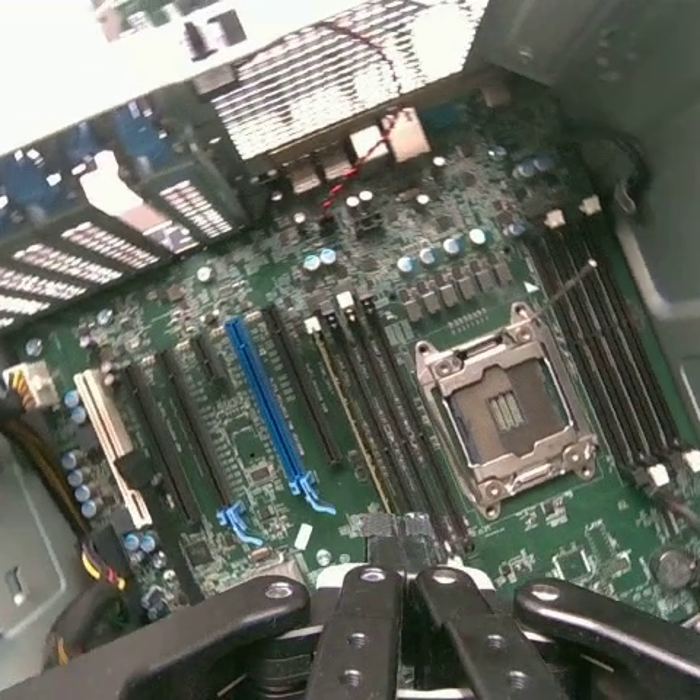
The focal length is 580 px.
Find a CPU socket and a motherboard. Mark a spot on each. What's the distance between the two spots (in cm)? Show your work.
CPU socket: at (502, 400), depth: about 30.9 cm
Motherboard: at (425, 339), depth: about 31.0 cm
Offset across the image: about 5.3 cm
Depth offset = 31.0 - 30.9 = 0.1 cm
Straight-line distance = sqrt(offset across the image^2 + depth offset^2) = sqrt(5.3^2 + 0.1^2) = 5.3 cm
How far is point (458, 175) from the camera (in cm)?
31.0
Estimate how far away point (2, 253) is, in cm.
20.8
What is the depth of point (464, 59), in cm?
26.3
